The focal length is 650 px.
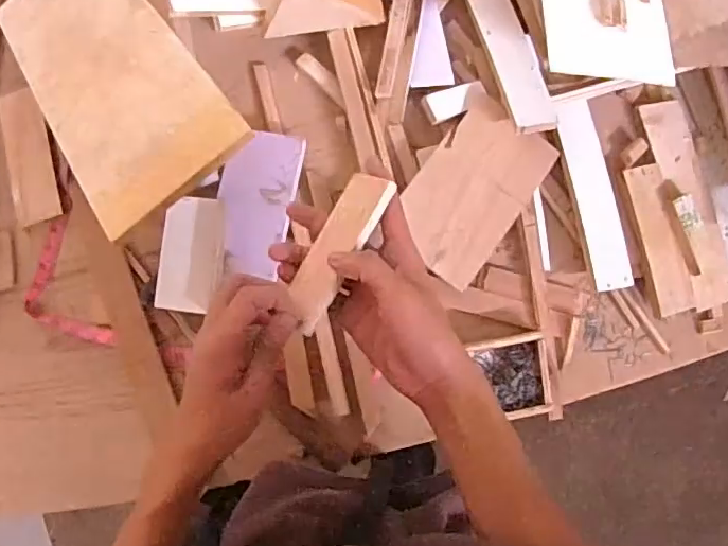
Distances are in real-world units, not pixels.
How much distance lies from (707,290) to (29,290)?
868 millimetres

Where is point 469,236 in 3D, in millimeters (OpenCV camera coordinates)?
(123, -42, 754)

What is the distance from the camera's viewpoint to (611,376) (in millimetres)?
779

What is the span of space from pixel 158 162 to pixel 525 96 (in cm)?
42.9

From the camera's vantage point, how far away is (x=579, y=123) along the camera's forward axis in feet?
2.51

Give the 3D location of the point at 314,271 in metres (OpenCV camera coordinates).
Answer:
(-0.036, -0.001, 0.473)

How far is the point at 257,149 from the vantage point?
74.2 cm

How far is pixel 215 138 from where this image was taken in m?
0.60

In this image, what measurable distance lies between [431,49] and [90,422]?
61.7cm

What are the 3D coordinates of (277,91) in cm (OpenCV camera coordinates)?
(-10.5, -22.6, 78.6)

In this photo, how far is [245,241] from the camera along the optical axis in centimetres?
72.2

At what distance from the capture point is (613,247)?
75.6 cm

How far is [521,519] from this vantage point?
45.4 centimetres

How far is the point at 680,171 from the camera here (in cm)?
78.7

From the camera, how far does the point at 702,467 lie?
5.321 feet
